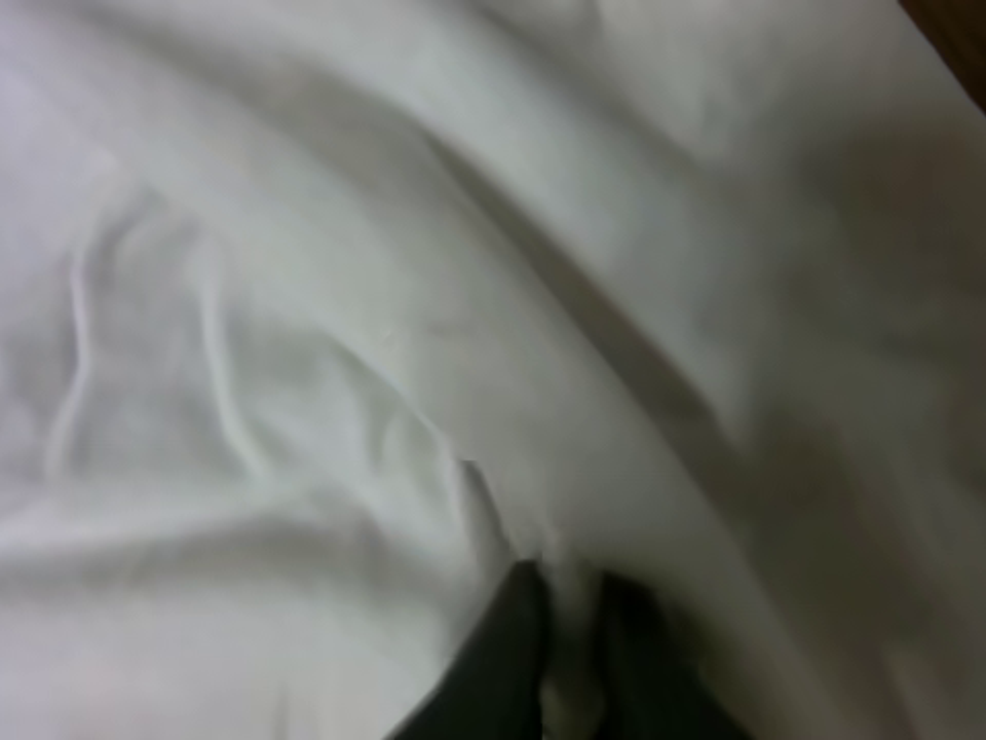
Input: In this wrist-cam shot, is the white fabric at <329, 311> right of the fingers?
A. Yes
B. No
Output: B. No
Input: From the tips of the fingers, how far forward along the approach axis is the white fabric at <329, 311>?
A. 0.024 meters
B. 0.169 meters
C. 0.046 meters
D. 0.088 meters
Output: C. 0.046 meters
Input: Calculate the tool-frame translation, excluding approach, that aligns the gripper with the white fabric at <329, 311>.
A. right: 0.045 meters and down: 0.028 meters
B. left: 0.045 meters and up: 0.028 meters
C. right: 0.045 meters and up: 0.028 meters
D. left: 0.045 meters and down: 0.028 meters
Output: B. left: 0.045 meters and up: 0.028 meters
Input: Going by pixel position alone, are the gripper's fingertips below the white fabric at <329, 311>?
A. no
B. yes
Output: B. yes
